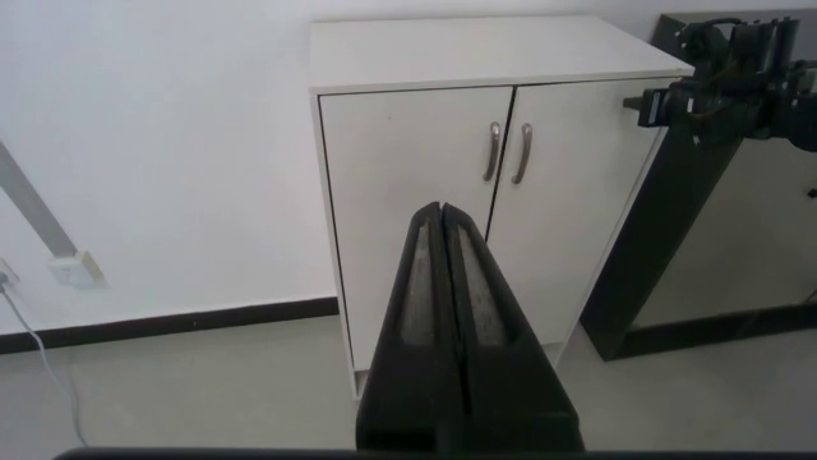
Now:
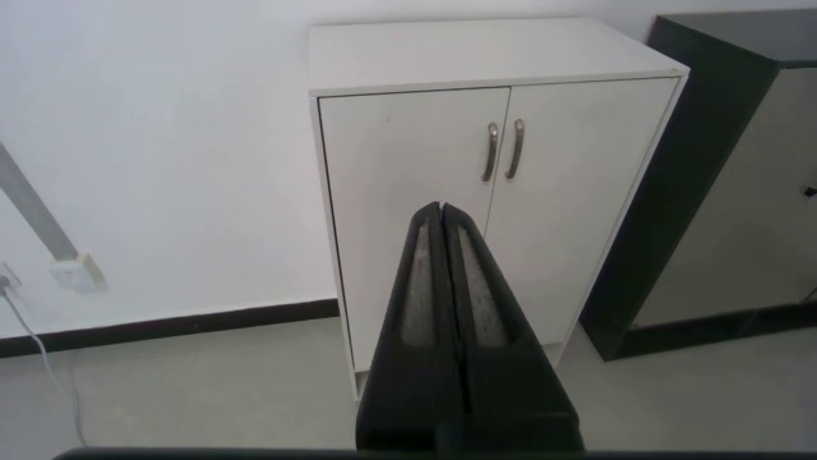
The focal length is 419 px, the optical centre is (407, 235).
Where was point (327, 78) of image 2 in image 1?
[328, 76]
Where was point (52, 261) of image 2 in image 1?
[51, 258]
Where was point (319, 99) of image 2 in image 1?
[320, 96]
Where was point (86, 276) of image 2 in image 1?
[84, 273]
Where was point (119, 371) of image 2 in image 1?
[118, 368]
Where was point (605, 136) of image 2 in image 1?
[608, 136]
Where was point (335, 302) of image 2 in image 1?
[334, 300]
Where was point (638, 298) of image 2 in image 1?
[639, 299]
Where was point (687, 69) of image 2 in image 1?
[691, 69]
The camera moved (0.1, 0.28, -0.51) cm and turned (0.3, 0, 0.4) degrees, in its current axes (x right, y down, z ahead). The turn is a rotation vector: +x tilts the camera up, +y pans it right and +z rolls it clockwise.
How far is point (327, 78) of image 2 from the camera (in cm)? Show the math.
In image 1: (328, 76)
Lens distortion: small
With the camera's turn undone = (328, 76) rotated by (-0.3, 0, -0.4) degrees = (327, 79)
Disparity in y = 79 − 78 = 1 px, too small to triangulate
Estimated depth ≈ 56.4 cm
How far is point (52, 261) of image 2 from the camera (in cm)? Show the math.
In image 1: (51, 258)
Lens distortion: small
With the camera's turn undone = (51, 258) rotated by (-0.3, 0, -0.4) degrees = (51, 263)
Disparity in y = 263 − 261 = 2 px, too small to triangulate
Estimated depth ≈ 102.3 cm
